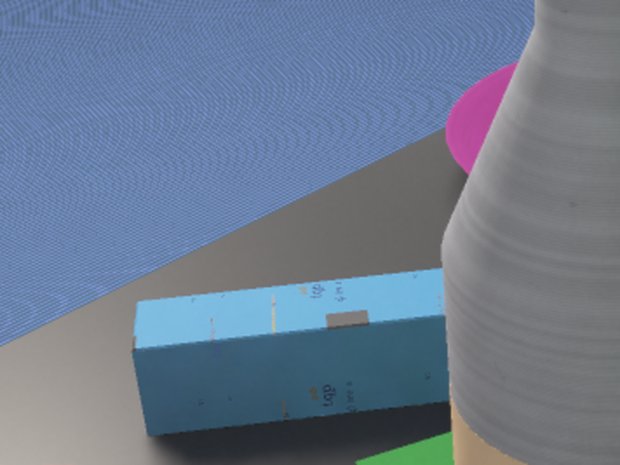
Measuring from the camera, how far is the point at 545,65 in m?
0.293

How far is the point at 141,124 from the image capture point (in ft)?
9.333

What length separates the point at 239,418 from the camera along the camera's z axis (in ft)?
1.937

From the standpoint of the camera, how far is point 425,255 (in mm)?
695

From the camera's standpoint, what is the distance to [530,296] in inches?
11.71

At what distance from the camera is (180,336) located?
577 millimetres

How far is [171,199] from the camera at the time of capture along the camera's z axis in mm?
2562

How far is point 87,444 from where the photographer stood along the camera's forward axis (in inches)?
23.34
